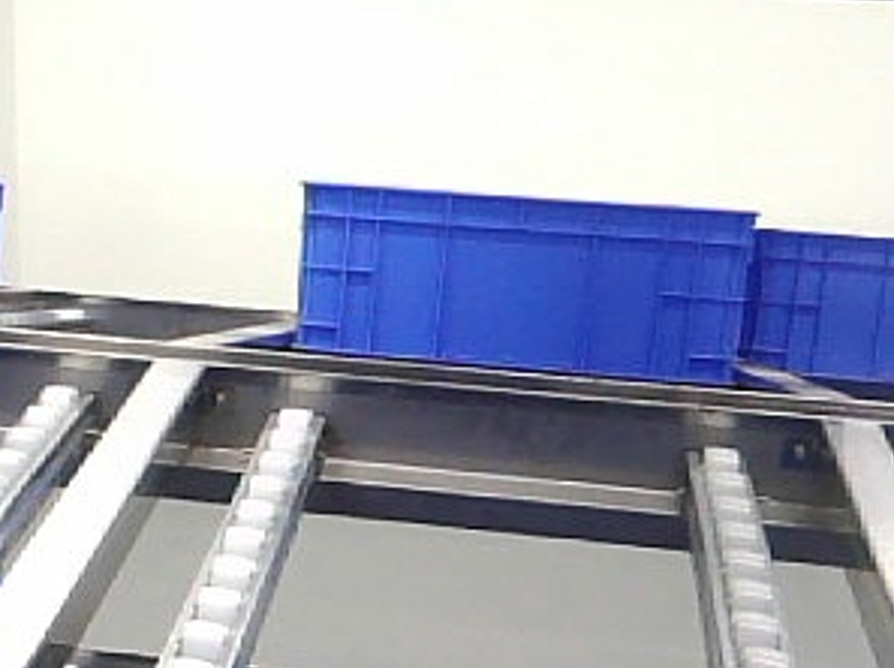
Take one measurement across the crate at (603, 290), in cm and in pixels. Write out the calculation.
Actual span ≈ 42.2 cm
Edge pixels: (301, 267), (742, 298)
Span in pixels = √((742 − 301)² + (298 − 267)²) = 442 px
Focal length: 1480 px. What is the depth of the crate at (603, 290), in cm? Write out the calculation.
Depth = focal length × actual span ÷ span in pixels = 1480 × 42.2 ÷ 442 = 141.3 cm
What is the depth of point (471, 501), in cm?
107.1
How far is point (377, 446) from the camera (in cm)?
110.0
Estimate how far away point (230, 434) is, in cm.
110.9
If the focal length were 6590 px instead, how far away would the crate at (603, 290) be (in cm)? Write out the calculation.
Depth = focal length × actual span ÷ span in pixels = 6590 × 42.2 ÷ 442 = 629.2 cm
